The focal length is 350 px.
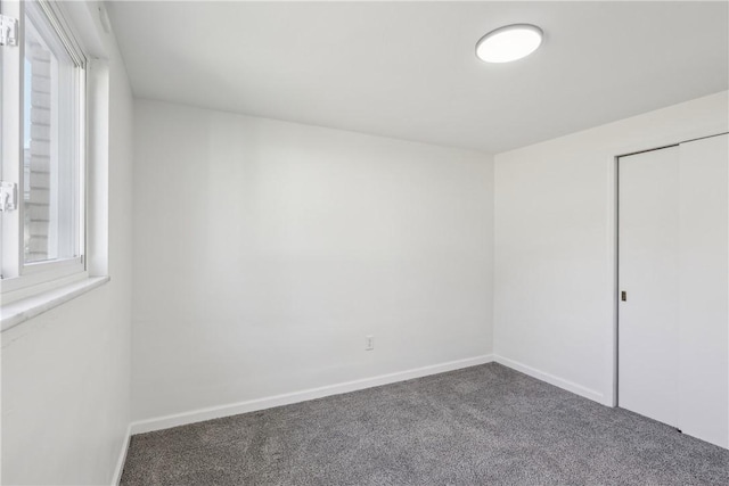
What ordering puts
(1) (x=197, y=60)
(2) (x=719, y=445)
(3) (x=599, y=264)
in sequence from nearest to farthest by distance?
(1) (x=197, y=60) < (2) (x=719, y=445) < (3) (x=599, y=264)

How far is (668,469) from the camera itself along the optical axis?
212 cm

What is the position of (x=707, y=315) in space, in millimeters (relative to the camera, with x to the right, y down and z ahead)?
(2373, 504, 2408)

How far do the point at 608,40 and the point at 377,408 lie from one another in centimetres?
286

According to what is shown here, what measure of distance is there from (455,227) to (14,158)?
3.45m

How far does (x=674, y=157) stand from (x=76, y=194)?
373cm

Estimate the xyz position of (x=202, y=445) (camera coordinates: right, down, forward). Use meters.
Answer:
(-1.08, 1.35, 2.33)

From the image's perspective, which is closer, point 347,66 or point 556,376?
point 347,66

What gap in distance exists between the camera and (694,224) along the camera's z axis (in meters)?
2.47

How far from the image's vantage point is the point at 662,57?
191 cm

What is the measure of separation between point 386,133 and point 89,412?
2.86 meters

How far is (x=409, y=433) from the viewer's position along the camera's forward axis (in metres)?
2.49

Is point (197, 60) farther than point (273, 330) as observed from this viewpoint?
No

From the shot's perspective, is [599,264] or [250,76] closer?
[250,76]

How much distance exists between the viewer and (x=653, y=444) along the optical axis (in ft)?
7.80

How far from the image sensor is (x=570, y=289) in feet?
10.7

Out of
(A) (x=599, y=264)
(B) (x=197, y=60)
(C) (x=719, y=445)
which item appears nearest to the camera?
(B) (x=197, y=60)

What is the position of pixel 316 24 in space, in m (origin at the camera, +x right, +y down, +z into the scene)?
(-0.23, -1.03, 1.64)

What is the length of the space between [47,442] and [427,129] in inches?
120

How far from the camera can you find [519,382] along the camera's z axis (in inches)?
133

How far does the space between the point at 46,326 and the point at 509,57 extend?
86.4 inches

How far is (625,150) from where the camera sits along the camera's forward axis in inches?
112

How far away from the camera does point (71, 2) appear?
47.6 inches
